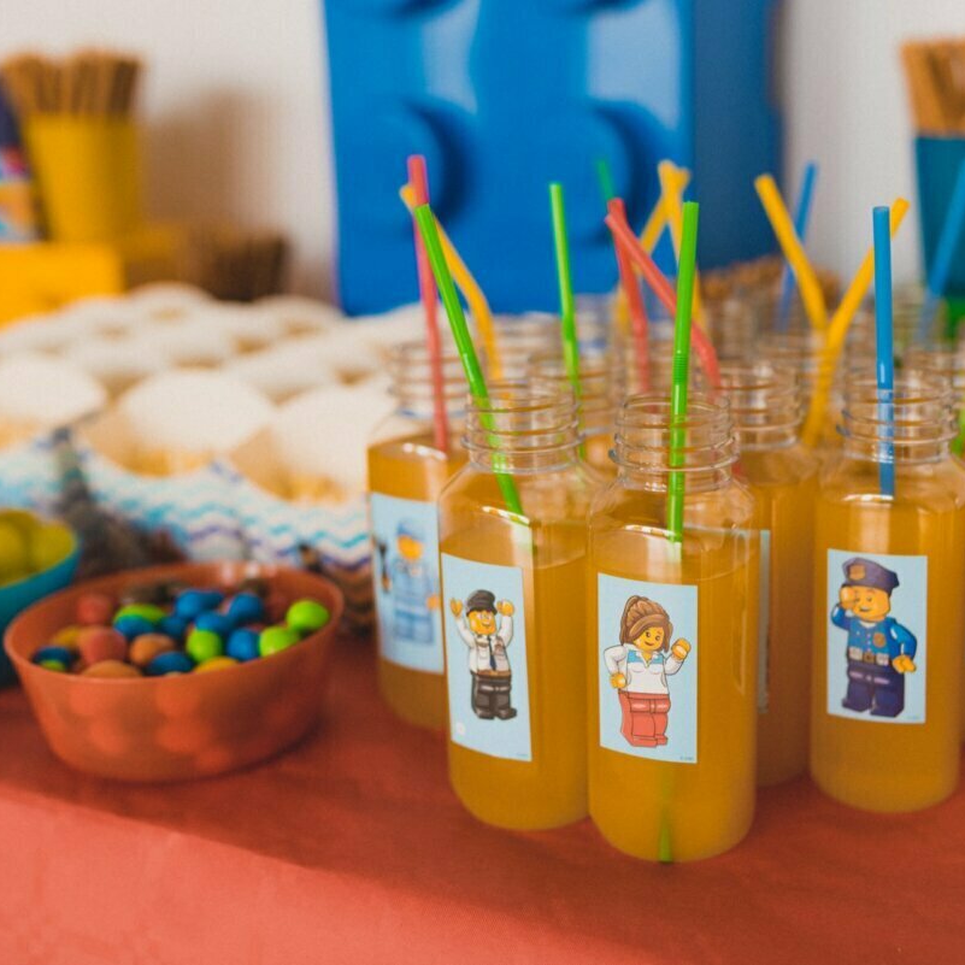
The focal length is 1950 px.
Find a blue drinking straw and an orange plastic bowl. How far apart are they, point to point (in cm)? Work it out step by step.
Blue drinking straw: at (883, 346), depth: about 62.9 cm
Orange plastic bowl: at (178, 701), depth: about 67.0 cm
Difference across the image: about 26.6 cm
Depth difference = 67.0 - 62.9 = 4.1 cm
Total distance = sqrt(difference across the image^2 + depth difference^2) = sqrt(26.6^2 + 4.1^2) = 26.9 cm
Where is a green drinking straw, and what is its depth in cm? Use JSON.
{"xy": [682, 369], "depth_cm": 59.9}
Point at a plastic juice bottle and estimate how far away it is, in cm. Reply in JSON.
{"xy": [674, 639], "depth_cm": 60.6}
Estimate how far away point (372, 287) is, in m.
1.067
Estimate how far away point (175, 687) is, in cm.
66.8
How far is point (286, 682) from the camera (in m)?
0.692
